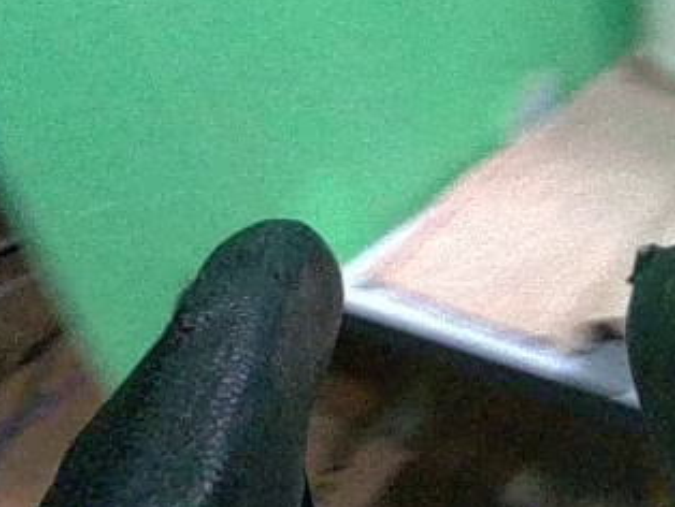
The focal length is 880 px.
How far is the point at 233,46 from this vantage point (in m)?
0.35

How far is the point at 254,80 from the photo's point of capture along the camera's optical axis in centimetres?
36.3

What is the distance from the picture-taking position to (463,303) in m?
0.36

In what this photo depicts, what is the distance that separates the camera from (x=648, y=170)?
41.4 centimetres

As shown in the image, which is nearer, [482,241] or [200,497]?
[200,497]

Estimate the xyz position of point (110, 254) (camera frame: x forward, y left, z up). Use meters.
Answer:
(0.346, 0.087, 0.000)

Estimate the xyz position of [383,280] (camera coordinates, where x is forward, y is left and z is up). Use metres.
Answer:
(0.392, -0.022, -0.012)

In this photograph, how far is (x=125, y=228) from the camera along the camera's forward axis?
346 millimetres

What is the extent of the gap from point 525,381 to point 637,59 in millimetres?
263

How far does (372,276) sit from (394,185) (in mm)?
60

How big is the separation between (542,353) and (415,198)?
5.36 inches

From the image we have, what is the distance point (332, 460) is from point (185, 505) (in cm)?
50.5

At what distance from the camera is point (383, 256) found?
40.5cm

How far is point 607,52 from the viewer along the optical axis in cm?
51.7

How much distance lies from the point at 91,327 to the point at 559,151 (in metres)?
0.24

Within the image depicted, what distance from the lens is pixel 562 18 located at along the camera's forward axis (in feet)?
1.58

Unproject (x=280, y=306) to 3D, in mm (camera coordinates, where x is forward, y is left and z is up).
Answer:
(80, 5, -5)

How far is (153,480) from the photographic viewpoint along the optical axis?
6.3cm
